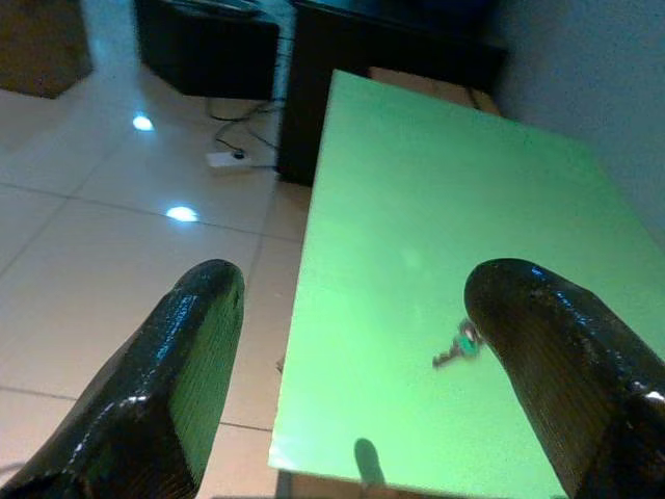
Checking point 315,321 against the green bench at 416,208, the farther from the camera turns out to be the green bench at 416,208.
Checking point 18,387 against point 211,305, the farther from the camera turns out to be point 18,387.
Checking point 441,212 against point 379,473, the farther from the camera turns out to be point 441,212.
